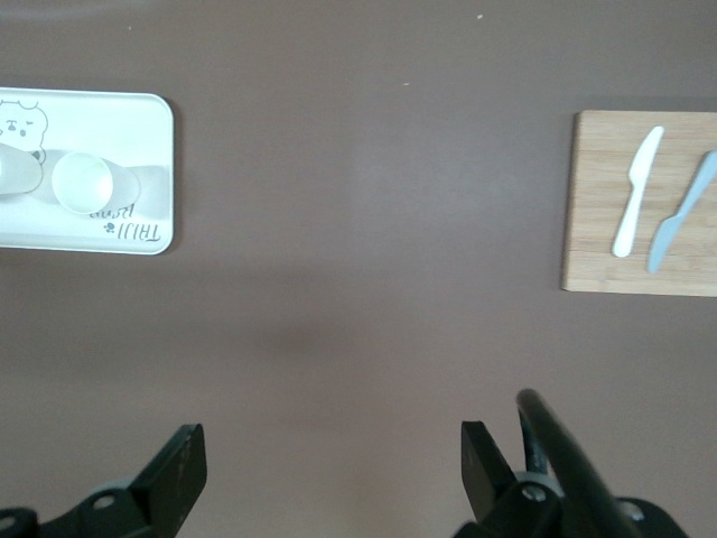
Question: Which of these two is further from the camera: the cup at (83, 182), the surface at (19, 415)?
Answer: The surface at (19, 415).

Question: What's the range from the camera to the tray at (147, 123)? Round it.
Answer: 60 cm.

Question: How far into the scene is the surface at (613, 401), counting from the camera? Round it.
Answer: 61 cm.

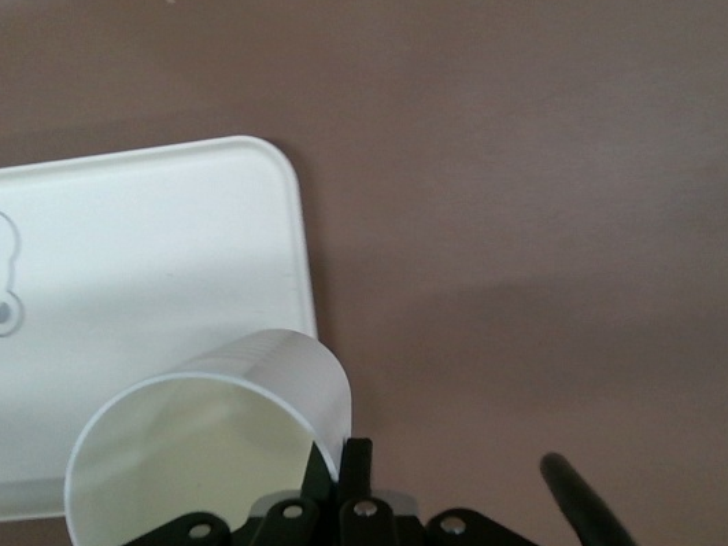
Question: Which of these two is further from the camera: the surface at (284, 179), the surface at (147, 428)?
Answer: The surface at (284, 179).

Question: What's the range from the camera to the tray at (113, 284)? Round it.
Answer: 34 cm.

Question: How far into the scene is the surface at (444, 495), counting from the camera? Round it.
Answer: 33 cm.

